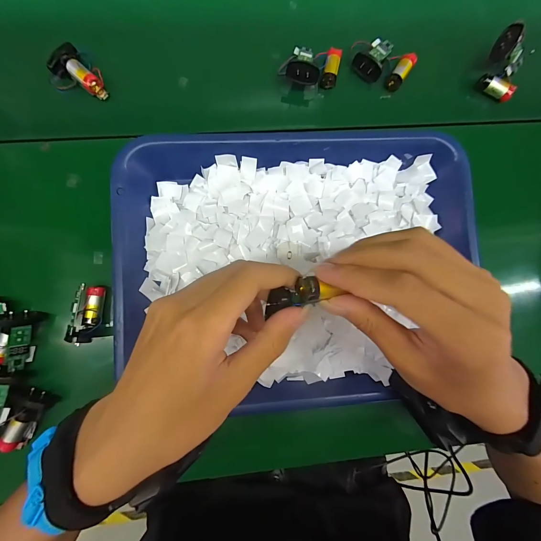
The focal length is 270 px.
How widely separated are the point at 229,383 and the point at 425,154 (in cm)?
28.5

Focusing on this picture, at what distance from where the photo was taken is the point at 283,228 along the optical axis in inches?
10.46

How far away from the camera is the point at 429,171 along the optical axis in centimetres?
28.3

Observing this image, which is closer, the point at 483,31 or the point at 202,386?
the point at 202,386

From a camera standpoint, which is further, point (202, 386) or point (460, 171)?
point (460, 171)

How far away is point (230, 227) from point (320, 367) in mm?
158

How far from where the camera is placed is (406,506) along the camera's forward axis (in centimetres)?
37.0

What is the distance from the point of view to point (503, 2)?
314 mm

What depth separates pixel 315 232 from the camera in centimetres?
26.7

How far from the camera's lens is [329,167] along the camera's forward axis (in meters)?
0.277

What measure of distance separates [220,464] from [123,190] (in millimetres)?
473

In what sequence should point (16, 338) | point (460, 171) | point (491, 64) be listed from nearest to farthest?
1. point (16, 338)
2. point (460, 171)
3. point (491, 64)

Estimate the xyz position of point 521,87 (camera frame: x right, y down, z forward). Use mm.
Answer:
(293, -214, 317)

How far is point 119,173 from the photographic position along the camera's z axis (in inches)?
9.40

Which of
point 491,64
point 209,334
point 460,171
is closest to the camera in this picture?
point 209,334

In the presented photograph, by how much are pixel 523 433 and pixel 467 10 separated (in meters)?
0.434

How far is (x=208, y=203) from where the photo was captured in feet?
0.873

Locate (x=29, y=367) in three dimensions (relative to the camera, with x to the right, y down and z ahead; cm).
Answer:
(-22.4, 9.0, 25.2)

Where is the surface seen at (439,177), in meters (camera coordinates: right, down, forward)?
(0.174, -0.096, 0.279)

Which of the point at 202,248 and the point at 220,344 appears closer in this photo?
the point at 220,344

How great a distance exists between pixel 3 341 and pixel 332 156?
348mm

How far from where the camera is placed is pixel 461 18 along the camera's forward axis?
1.039 ft

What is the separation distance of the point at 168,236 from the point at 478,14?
0.432m
